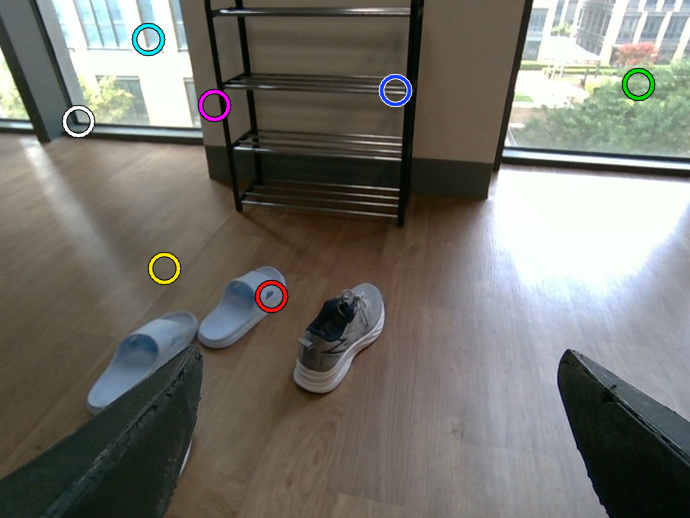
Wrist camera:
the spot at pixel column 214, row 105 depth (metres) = 1.4
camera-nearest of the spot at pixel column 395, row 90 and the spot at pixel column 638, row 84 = spot at pixel column 395, row 90
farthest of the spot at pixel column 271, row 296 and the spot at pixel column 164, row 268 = spot at pixel column 164, row 268
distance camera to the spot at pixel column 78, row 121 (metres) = 2.0
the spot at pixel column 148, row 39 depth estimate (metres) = 1.9
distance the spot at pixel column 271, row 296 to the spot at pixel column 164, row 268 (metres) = 0.3
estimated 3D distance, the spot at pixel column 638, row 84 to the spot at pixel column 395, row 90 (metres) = 1.1
